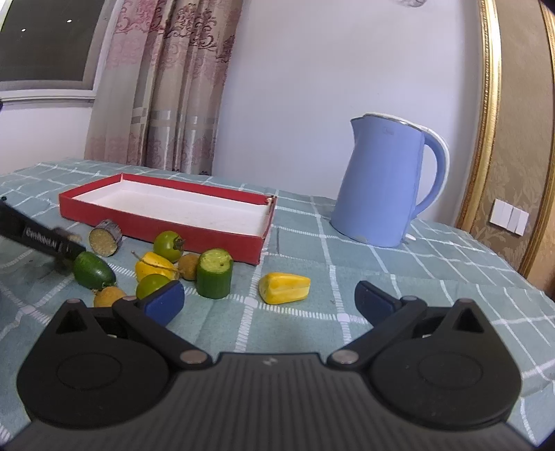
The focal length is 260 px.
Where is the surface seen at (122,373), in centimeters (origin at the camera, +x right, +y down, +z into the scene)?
(-3.4, 3.5, 4.5)

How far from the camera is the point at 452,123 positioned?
0.79 metres

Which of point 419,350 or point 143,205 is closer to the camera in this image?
point 419,350

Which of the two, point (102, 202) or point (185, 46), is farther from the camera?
point (185, 46)

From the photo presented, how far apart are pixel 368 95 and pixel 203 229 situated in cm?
104.4

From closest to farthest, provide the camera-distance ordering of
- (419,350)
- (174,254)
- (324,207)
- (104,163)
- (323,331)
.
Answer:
(419,350)
(323,331)
(174,254)
(324,207)
(104,163)

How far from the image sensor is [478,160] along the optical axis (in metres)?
0.68

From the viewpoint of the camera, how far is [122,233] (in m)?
0.29

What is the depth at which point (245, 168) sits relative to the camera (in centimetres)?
136.6

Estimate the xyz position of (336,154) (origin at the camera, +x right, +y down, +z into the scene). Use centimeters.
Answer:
(32.0, -30.7, 116.2)

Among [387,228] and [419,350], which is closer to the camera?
[419,350]

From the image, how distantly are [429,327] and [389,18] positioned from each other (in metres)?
1.30

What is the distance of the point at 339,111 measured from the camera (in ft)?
3.60

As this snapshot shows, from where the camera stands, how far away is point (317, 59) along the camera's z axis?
1070mm

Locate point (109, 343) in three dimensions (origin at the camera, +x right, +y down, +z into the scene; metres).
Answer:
(-0.043, 0.033, 0.054)

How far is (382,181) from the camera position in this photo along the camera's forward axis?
0.41 meters

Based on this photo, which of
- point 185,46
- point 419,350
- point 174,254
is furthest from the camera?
point 185,46

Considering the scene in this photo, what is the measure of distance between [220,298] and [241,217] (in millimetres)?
219

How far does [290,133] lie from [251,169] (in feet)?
0.93

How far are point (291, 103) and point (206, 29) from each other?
0.57 metres

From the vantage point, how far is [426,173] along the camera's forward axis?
3.492ft

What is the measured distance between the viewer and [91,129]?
0.85 m

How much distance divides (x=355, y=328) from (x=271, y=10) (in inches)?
59.65
